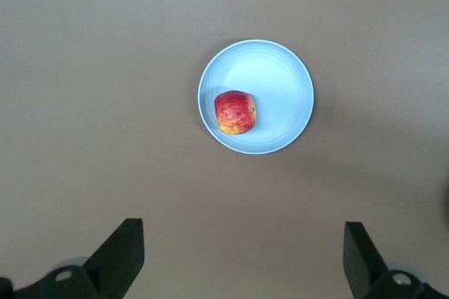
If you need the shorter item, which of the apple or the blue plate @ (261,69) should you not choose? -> the blue plate
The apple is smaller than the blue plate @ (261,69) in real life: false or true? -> true
